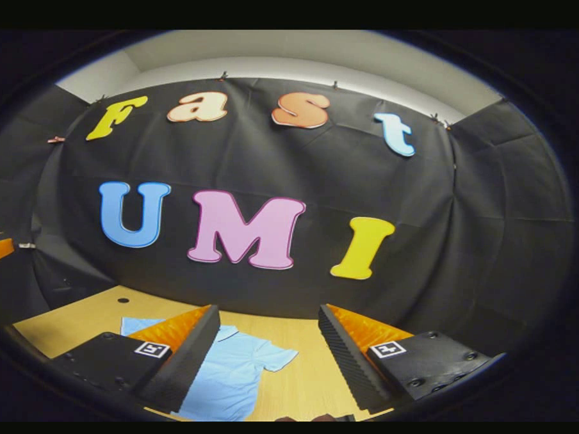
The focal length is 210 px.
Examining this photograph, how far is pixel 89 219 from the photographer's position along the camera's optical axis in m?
0.549

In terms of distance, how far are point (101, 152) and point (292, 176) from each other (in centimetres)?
78.5

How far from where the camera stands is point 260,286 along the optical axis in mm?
638

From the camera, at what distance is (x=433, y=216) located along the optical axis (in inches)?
26.05

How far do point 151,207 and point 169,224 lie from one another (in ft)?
0.333

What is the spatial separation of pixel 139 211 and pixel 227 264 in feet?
1.244

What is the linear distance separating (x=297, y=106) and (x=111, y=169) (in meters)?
0.733

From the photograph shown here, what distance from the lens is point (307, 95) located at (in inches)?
24.09

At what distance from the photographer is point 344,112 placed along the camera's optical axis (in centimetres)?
62.4

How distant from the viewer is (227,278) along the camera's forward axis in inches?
24.77

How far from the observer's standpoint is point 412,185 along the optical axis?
651mm

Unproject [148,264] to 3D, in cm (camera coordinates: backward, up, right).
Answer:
(-60.9, -18.0, -49.9)

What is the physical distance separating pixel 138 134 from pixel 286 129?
545 millimetres

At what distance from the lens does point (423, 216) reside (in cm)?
66.1

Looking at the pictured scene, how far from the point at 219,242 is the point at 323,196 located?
1.162 ft

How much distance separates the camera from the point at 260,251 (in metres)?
0.626

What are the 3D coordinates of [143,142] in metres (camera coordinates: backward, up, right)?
(-0.587, 0.332, -0.509)

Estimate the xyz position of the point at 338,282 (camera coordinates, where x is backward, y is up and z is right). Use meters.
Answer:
(-0.656, -0.239, 0.168)
